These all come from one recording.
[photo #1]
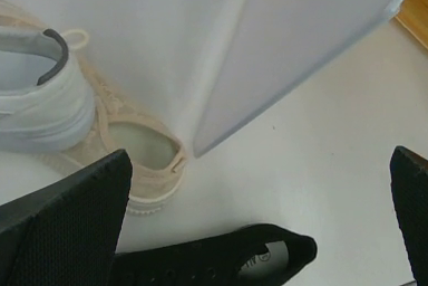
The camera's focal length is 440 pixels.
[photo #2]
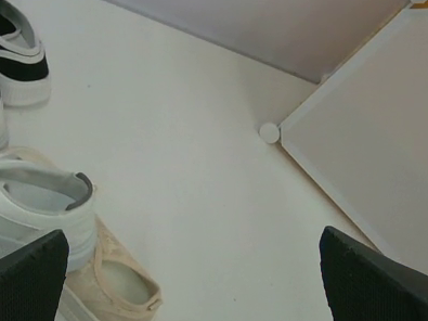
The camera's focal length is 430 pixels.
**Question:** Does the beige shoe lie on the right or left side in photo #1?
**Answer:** left

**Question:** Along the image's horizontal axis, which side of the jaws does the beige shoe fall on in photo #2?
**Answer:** left

